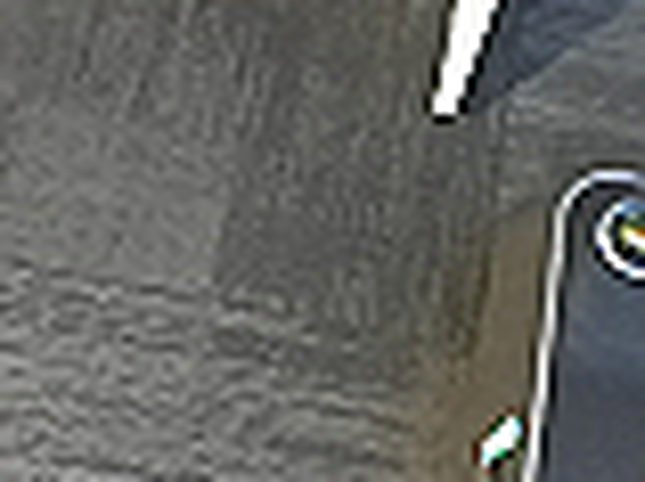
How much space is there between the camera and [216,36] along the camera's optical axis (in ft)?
2.666

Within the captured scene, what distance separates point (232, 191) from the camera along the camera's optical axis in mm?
766

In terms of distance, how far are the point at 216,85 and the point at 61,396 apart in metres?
0.339

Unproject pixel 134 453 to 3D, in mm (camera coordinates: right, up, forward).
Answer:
(-166, -193, 692)

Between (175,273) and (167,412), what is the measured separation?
0.433 feet

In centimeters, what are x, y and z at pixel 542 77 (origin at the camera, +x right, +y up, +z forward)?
(25.0, 18.6, 81.1)

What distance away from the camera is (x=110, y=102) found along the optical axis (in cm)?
78.8

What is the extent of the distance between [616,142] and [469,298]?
0.253 m

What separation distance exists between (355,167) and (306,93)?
95 millimetres

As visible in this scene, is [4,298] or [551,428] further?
[4,298]

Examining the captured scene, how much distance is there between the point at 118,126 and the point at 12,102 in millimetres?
101

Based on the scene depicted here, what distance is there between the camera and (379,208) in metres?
0.764

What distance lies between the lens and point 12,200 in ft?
2.484

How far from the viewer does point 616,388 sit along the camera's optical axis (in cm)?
44.5

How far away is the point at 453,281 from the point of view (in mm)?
743

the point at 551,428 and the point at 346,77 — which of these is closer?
the point at 551,428

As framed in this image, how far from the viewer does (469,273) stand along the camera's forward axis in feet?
2.451

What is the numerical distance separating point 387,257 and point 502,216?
0.433 ft

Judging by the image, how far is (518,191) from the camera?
30.42 inches

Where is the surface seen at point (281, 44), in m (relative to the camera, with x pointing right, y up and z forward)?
(-0.040, 0.208, 0.813)
